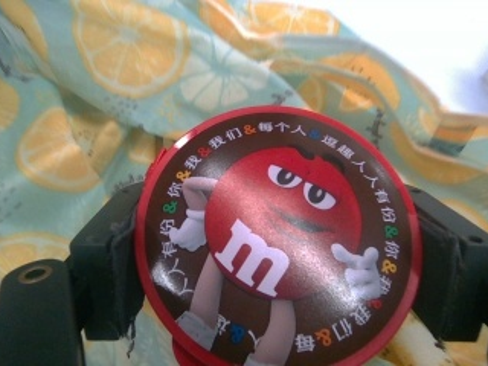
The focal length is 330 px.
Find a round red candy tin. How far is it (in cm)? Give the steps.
Pixel: (278, 246)
Edge pixels: (136, 235), (418, 235)
Size in the image = 418 − 136 = 282 px
Actual size ≈ 6.4 cm
Depth = focal length × actual size / size in the image = 330 × 6.4 / 282 = 7.5 cm
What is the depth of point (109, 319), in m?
0.068
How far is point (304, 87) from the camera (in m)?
0.167
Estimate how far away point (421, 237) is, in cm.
7.7
